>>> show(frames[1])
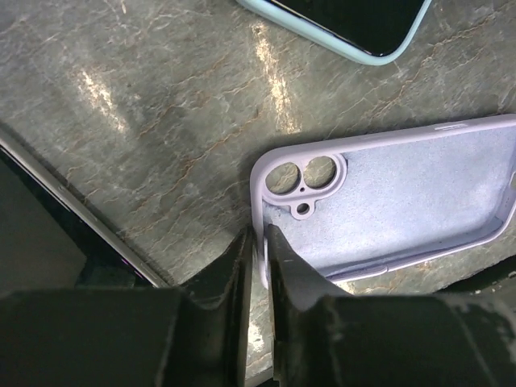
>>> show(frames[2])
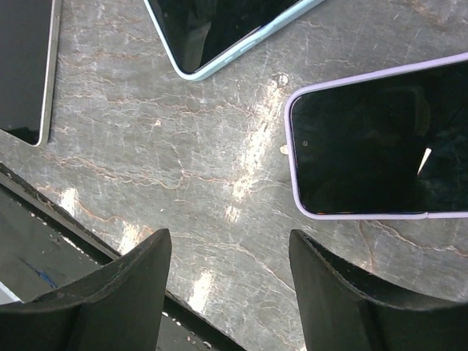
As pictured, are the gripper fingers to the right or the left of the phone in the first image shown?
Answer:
left
